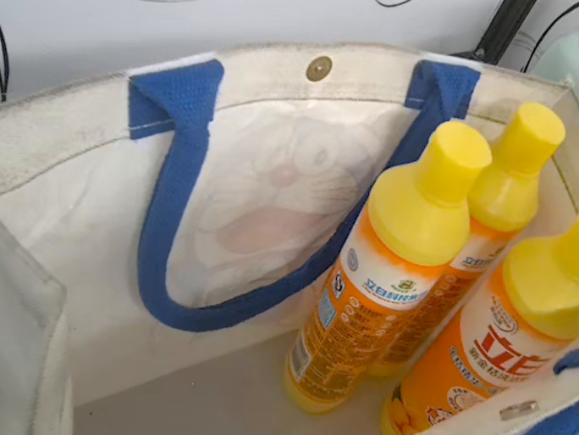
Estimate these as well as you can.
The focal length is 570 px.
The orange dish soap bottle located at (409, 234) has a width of 5.0 cm.
